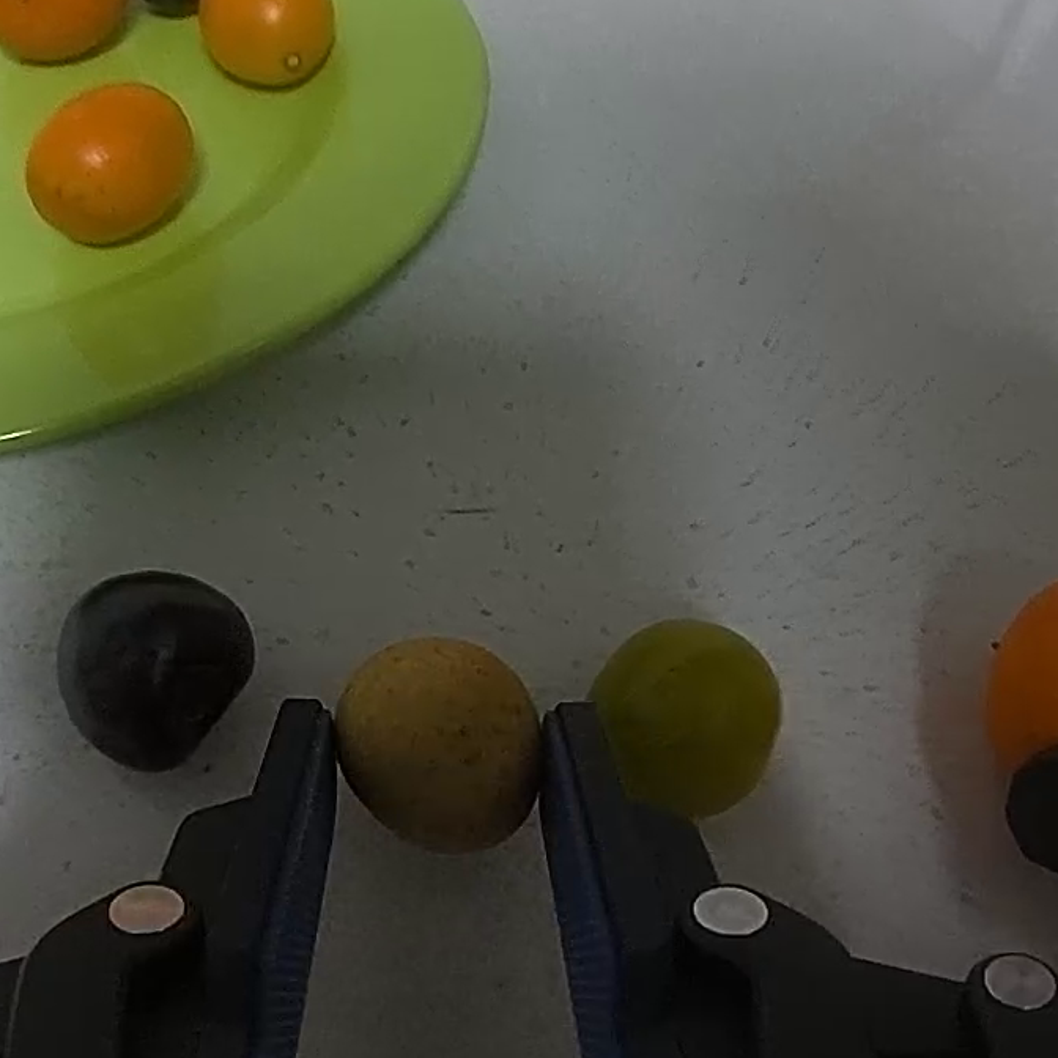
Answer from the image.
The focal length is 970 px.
Which edge should a side-to-side scan start from, right or left, if the dark fruit at (153, 666) is meant to come ahead of the brownish-yellow fruit at (433, 780)?
left
Which direction, right or left, would the dark fruit at (153, 666) need to go to end up on the other side of the yellow-green fruit at (685, 718) as seen by the camera?
right
Which side of the brownish-yellow fruit at (433, 780), right or left from the camera's view, can a gripper come in from sideways with no risk of bumping the yellow-green fruit at (685, 718)?
left
